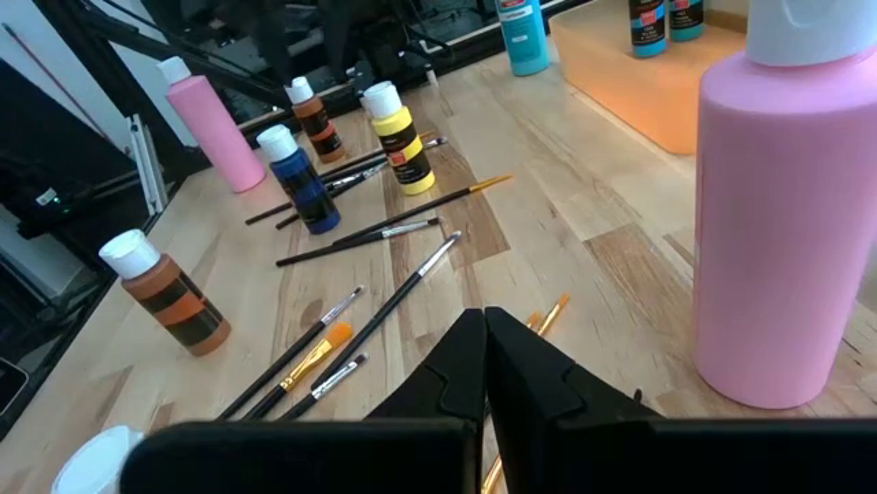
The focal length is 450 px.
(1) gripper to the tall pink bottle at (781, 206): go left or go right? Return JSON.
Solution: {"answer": "right"}
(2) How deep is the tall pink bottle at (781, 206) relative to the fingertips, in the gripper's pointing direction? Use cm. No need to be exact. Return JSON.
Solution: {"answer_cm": 3}
